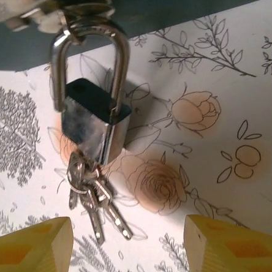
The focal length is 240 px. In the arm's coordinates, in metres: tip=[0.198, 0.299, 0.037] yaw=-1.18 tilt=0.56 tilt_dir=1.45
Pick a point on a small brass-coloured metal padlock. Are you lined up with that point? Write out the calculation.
Small brass-coloured metal padlock: at (92, 125)
Spot straight below the gripper: (152, 201)
Gap right in the picture ≈ -0.017 m
Gap up in the picture ≈ 0.038 m
Picture right, in the arm's axes = (cos(yaw), sin(yaw)) = (cos(-1.18), sin(-1.18)) = (0.381, -0.925)
Picture up, in the arm's axes = (-sin(yaw), cos(yaw)) = (0.925, 0.381)
Move = gap right * picture right + gap up * picture up = -0.017 * (0.381, -0.925) + 0.038 * (0.925, 0.381) = (0.029, 0.030) m
Target = tip + move = (0.198, 0.299) + (0.029, 0.030) = (0.227, 0.329) m
Distance to move = sqrt(0.029^2 + 0.030^2) = 0.042 m
Lined up (within 0.02 m)? 0.042 >= 0.02, so no
